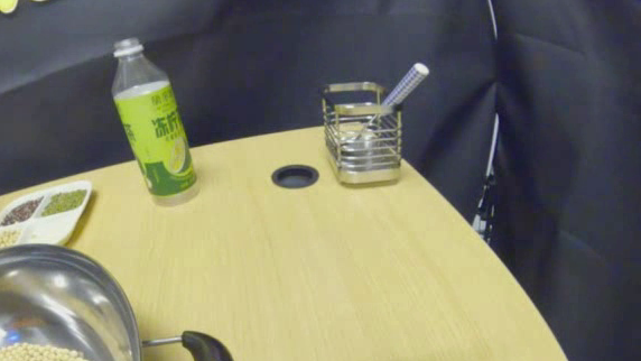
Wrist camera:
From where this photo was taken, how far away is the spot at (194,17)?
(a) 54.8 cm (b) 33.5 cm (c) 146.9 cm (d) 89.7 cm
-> (a) 54.8 cm
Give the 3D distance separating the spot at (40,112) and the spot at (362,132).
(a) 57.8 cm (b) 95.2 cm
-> (a) 57.8 cm
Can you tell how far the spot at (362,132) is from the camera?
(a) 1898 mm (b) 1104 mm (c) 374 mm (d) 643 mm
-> (c) 374 mm
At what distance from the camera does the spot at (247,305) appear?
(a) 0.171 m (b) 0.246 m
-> (b) 0.246 m
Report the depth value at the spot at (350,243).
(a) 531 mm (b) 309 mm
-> (b) 309 mm
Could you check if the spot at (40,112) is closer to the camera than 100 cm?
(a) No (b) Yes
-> (b) Yes
